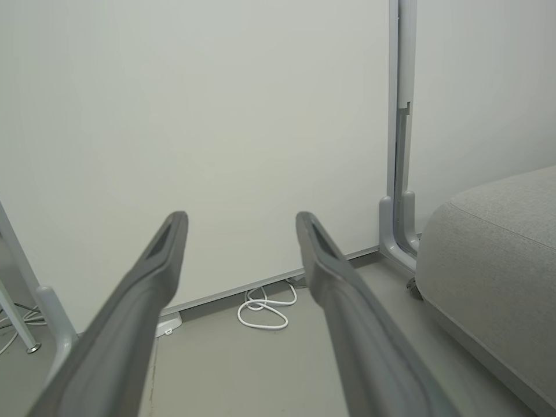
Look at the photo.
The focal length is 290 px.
Prompt: what is distance of the spot at pixel x=518, y=277 to the camera
[A] 44.9 centimeters [B] 131.6 centimeters [C] 225.2 centimeters [D] 76.8 centimeters
Response: A

Prompt: Tell me the distance from the viewpoint to the spot at pixel x=199, y=86.
[A] 92.6 centimeters [B] 59.6 centimeters [C] 24.7 centimeters [D] 38.3 centimeters
Response: B

Prompt: Which is closer to the camera if you compare the spot at pixel x=480, y=173 and the spot at pixel x=56, y=246?
[A] the spot at pixel x=480, y=173 [B] the spot at pixel x=56, y=246
Response: B

Prompt: What distance separates the spot at pixel x=468, y=308 from the camera?
[A] 54.5 centimeters [B] 37.2 centimeters [C] 80.0 centimeters
Response: A

Prompt: distance camera the spot at pixel x=554, y=47
[A] 87.1 centimeters [B] 41.3 centimeters [C] 60.0 centimeters
Response: A

Prompt: How far back from the lens is the spot at pixel x=497, y=97?
[A] 183.3 centimeters [B] 87.1 centimeters [C] 41.4 centimeters
Response: B

Prompt: What distance is there between the spot at pixel x=518, y=277 and the spot at pixel x=199, y=86?
[A] 66.7 centimeters [B] 37.5 centimeters
Response: A

Prompt: Estimate the true distance between the spot at pixel x=554, y=47 and the spot at pixel x=56, y=246.
[A] 151.1 centimeters [B] 72.6 centimeters
Response: A

